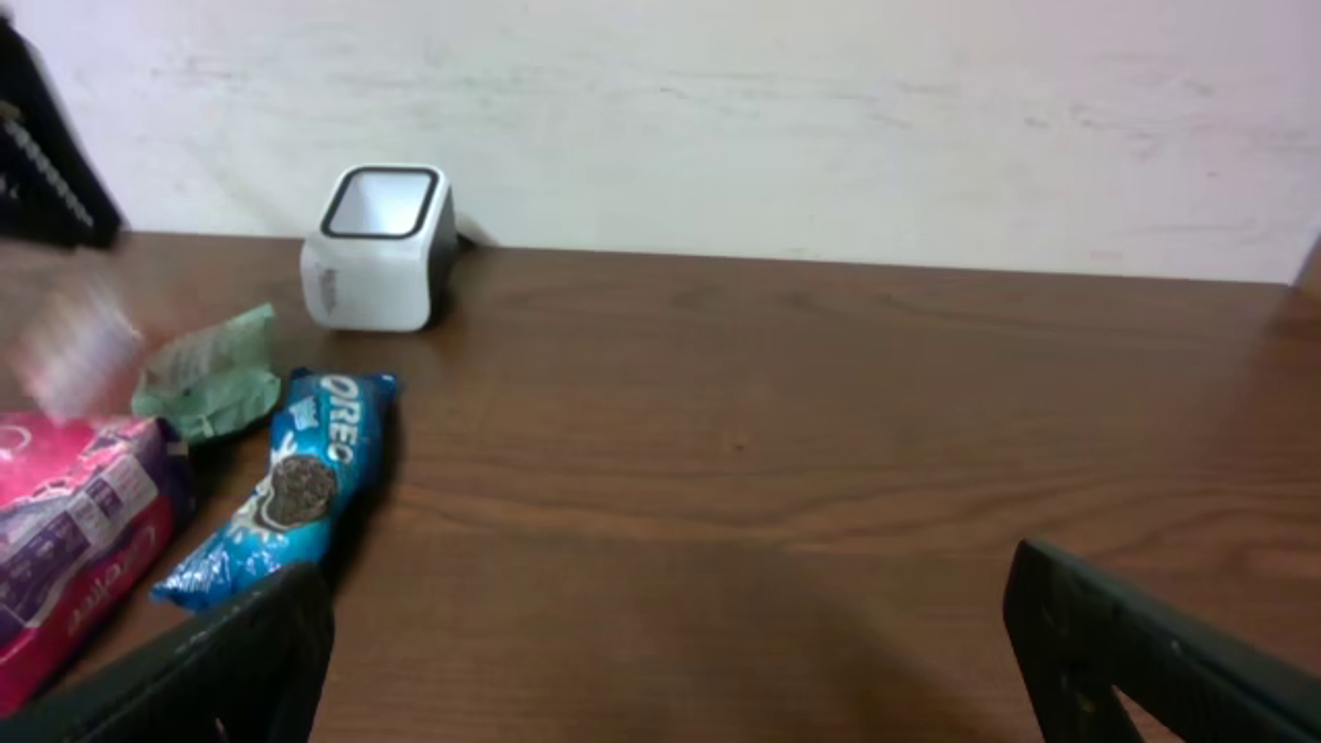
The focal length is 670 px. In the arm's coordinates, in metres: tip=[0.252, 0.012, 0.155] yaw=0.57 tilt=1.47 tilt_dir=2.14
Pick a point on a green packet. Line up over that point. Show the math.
Green packet: pixel (211, 372)
Where the gripper would land: below the image
Error right in the image ≈ -0.241 m
Error up in the image ≈ 0.243 m
Image right, in the arm's axes = (cos(yaw), sin(yaw)) = (cos(0.57), sin(0.57)) = (0.842, 0.540)
Image up, in the arm's axes = (-sin(yaw), cos(yaw)) = (-0.540, 0.842)
Move = error right · image right + error up · image up = -0.241 · (0.842, 0.540) + 0.243 · (-0.540, 0.842) = (-0.334, 0.074) m
Goal = tip + move = (0.252, 0.012) + (-0.334, 0.074) = (-0.082, 0.086) m
Length of the move = √((-0.334)² + 0.074²) = 0.342 m
Already lined up (within 0.02 m)? 0.342 ≥ 0.02, so no
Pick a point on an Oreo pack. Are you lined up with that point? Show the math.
Oreo pack: pixel (290, 486)
Where the gripper would land: below the image
Error right in the image ≈ -0.158 m
Error up in the image ≈ 0.157 m
Image right, in the arm's axes = (cos(yaw), sin(yaw)) = (cos(0.57), sin(0.57)) = (0.842, 0.540)
Image up, in the arm's axes = (-sin(yaw), cos(yaw)) = (-0.540, 0.842)
Move = error right · image right + error up · image up = -0.158 · (0.842, 0.540) + 0.157 · (-0.540, 0.842) = (-0.218, 0.047) m
Goal = tip + move = (0.252, 0.012) + (-0.218, 0.047) = (0.034, 0.059) m
Length of the move = √((-0.218)² + 0.047²) = 0.223 m
Lined up (within 0.02 m)? 0.223 ≥ 0.02, so no
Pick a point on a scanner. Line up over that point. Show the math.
Scanner: pixel (378, 244)
Where the gripper would land: below the image
Error right in the image ≈ -0.188 m
Error up in the image ≈ 0.364 m
Image right, in the arm's axes = (cos(yaw), sin(yaw)) = (cos(0.57), sin(0.57)) = (0.842, 0.540)
Image up, in the arm's axes = (-sin(yaw), cos(yaw)) = (-0.540, 0.842)
Move = error right · image right + error up · image up = -0.188 · (0.842, 0.540) + 0.364 · (-0.540, 0.842) = (-0.355, 0.205) m
Goal = tip + move = (0.252, 0.012) + (-0.355, 0.205) = (-0.103, 0.217) m
Length of the move = √((-0.355)² + 0.205²) = 0.410 m
Already lined up (within 0.02 m)? 0.410 ≥ 0.02, so no
